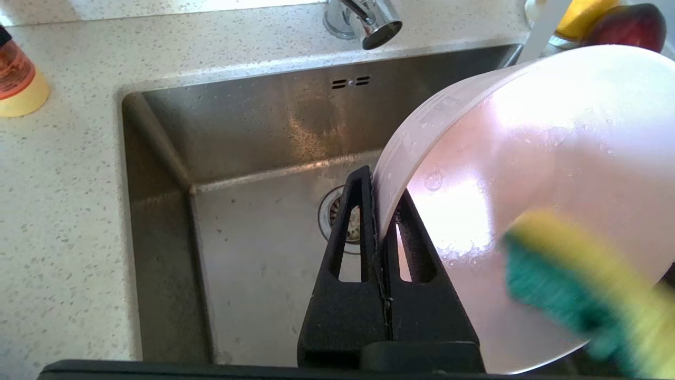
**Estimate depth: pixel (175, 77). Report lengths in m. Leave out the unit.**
0.364

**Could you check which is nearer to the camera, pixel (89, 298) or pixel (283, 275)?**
pixel (89, 298)

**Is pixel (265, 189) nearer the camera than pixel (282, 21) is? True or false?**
False.

